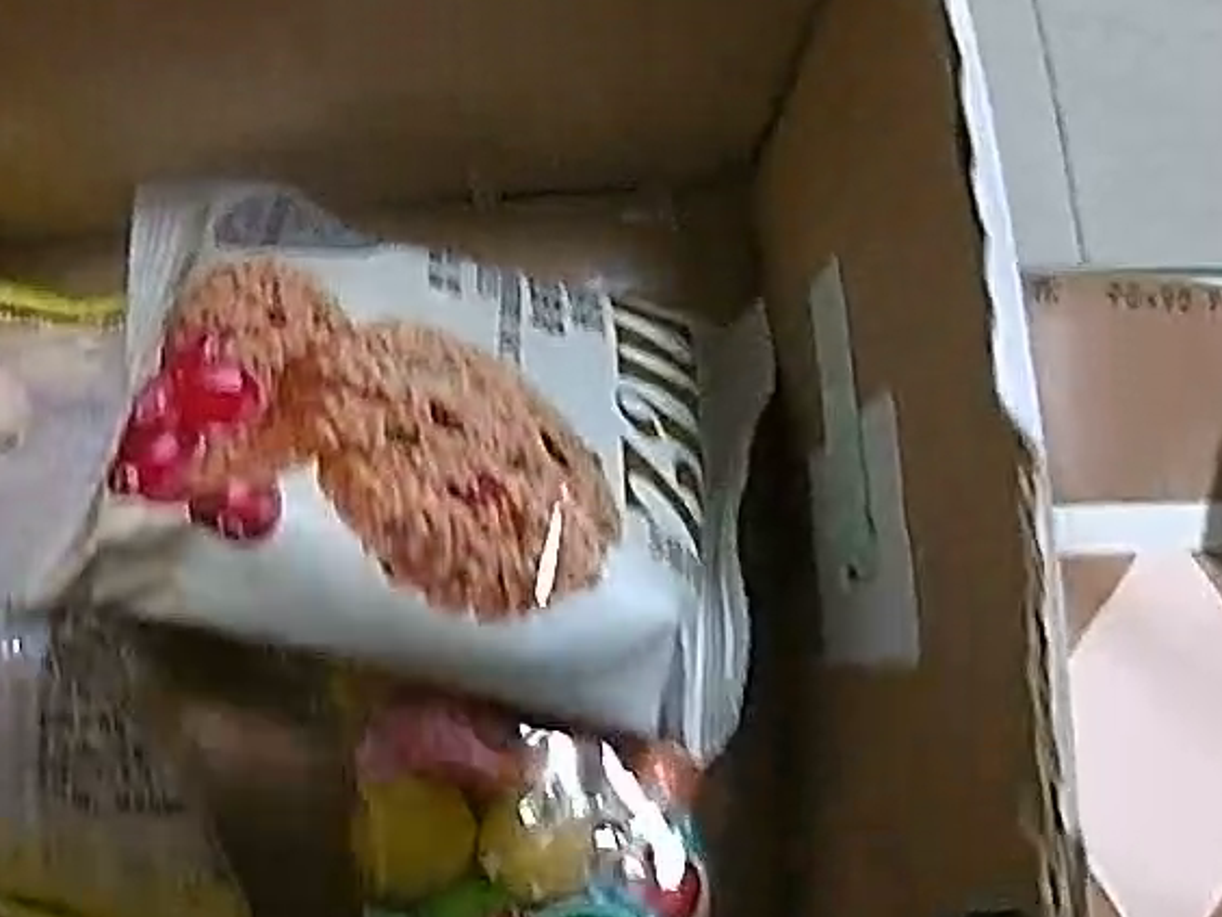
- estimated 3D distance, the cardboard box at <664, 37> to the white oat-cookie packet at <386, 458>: 63 millimetres
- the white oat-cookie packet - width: 77 millimetres
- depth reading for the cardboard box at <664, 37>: 155 millimetres
